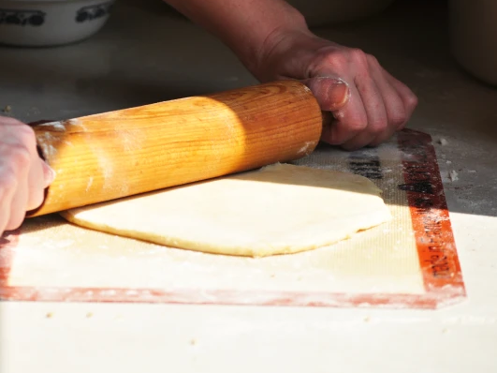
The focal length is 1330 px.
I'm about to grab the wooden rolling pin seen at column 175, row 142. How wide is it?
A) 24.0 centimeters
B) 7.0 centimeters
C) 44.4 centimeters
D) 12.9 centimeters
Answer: B
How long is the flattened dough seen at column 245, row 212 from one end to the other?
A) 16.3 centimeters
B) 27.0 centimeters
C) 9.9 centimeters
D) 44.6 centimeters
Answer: B
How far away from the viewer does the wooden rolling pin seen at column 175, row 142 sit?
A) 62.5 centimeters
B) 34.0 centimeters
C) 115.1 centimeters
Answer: C
